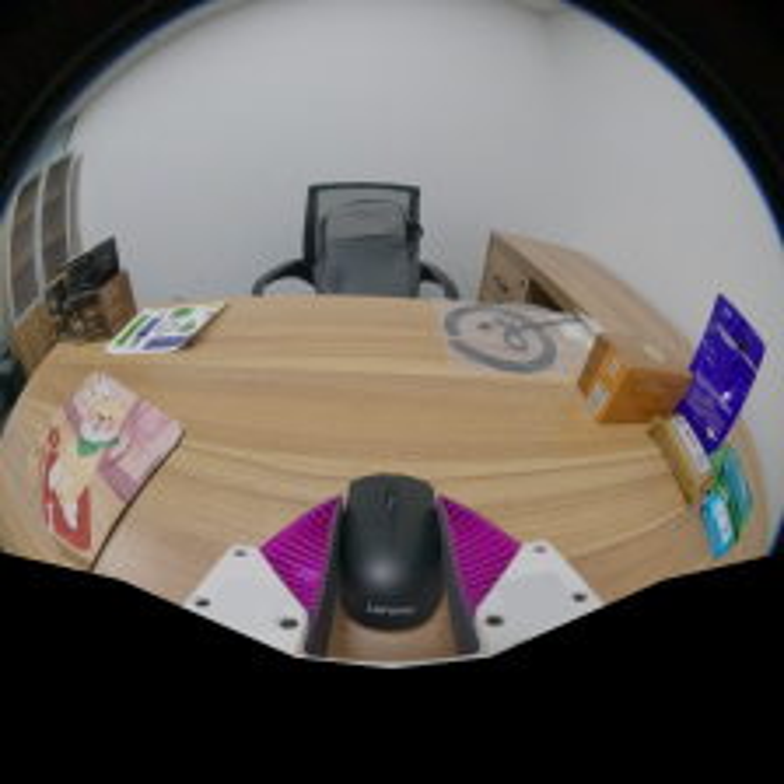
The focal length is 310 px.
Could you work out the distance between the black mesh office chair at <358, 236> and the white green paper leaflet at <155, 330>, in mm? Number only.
728
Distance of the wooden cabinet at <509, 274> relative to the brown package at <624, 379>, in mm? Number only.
779
